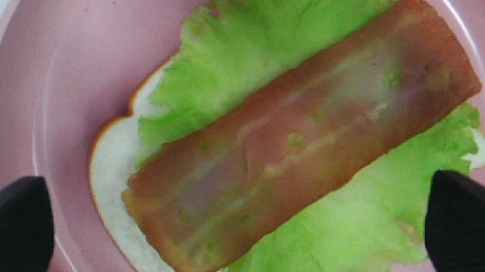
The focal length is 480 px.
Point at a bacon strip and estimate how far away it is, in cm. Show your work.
Position in the image: (225, 185)
Edges: (147, 238), (450, 31)
Apparent span = √((450 − 147)² + (238 − 31)²) = 367 px
Actual span ≈ 12.2 cm
Distance = focal length × actual span ÷ apparent span = 480 × 12.2 ÷ 367 = 16.0 cm
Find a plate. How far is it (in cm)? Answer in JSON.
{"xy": [90, 22], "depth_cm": 18.9}
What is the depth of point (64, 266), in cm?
17.8
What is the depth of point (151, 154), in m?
0.168
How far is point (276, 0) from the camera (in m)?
0.175
